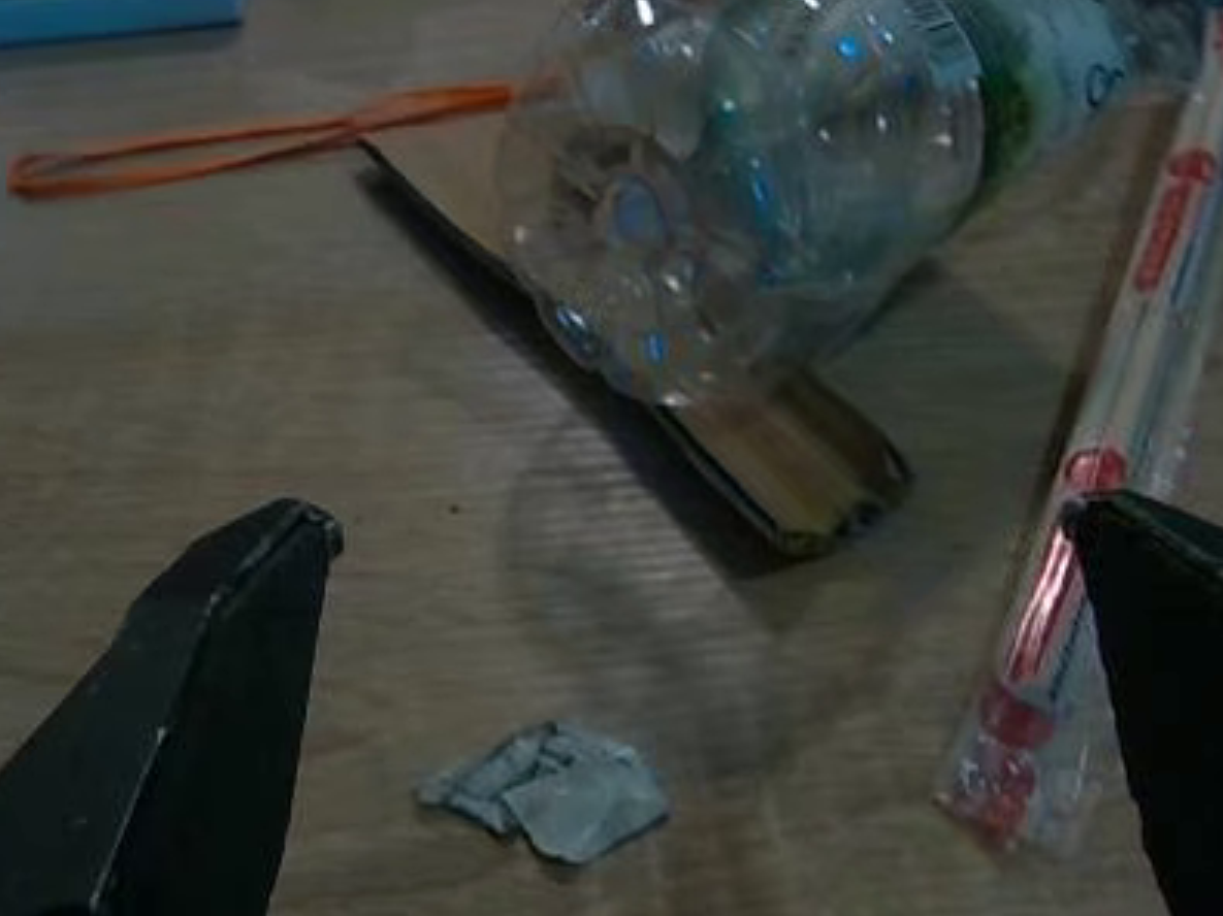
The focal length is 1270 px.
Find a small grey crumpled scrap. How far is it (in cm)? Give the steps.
Location: (543, 787)
Opposite edges: (525, 844), (578, 725)
Apparent span = √((578 − 525)² + (844 − 725)²) = 130 px
True span ≈ 2.0 cm
Distance from the camera = focal length × true span ÷ apparent span = 1270 × 2.0 ÷ 130 = 19.5 cm
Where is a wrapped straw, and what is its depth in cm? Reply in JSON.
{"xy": [1131, 379], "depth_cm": 24.3}
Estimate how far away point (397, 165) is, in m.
0.296
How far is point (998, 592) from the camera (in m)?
0.210
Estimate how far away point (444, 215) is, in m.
0.278
